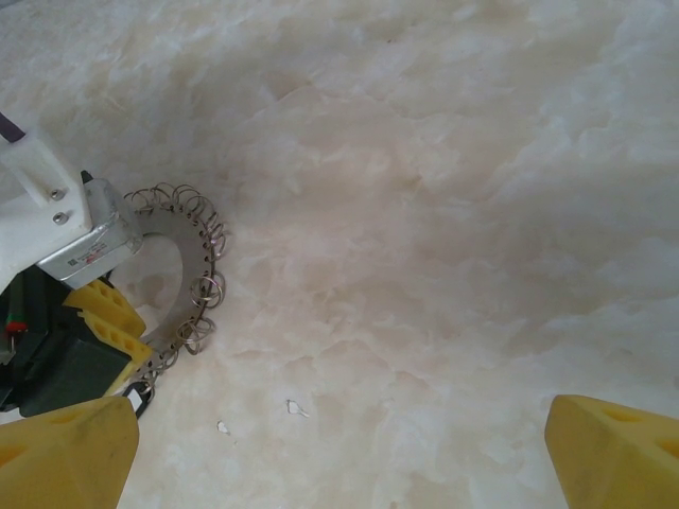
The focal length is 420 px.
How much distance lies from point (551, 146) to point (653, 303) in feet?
0.318

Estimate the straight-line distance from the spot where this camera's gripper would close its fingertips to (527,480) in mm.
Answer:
143

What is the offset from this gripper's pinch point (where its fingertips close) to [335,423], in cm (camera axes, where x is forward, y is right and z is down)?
(13.9, -0.3, 5.6)

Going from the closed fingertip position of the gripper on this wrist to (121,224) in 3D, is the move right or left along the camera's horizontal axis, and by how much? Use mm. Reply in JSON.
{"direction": "left", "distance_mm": 102}

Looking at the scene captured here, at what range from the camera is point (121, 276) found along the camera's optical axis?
34.1 centimetres

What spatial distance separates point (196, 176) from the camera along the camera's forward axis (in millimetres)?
341

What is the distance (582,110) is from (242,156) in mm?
233

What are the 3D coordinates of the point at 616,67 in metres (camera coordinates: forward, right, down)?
(0.231, 0.155, -0.108)

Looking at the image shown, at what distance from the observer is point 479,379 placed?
0.210 metres

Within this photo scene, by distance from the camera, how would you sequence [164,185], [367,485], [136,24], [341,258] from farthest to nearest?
1. [136,24]
2. [164,185]
3. [341,258]
4. [367,485]

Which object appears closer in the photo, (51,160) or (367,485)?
(51,160)

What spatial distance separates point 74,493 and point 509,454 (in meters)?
0.182

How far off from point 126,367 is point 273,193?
0.148 m

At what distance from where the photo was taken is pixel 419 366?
0.224 m

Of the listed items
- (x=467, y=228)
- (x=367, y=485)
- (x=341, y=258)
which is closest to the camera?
(x=367, y=485)

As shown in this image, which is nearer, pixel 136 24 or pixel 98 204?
pixel 98 204

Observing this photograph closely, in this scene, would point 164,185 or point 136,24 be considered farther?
point 136,24

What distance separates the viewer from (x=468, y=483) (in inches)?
7.78

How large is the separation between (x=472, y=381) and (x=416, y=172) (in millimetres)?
128

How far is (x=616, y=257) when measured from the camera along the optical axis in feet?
0.663

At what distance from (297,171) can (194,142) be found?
115mm

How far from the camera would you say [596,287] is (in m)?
0.202

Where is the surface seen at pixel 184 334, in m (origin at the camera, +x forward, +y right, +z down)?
(0.293, -0.110, 0.053)

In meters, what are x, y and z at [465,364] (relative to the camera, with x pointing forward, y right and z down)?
(0.215, 0.065, 0.054)

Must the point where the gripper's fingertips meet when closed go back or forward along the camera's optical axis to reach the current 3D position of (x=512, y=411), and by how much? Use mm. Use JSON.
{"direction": "forward", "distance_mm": 106}

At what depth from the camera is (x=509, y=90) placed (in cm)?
25.3

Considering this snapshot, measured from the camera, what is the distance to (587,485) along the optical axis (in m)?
0.080
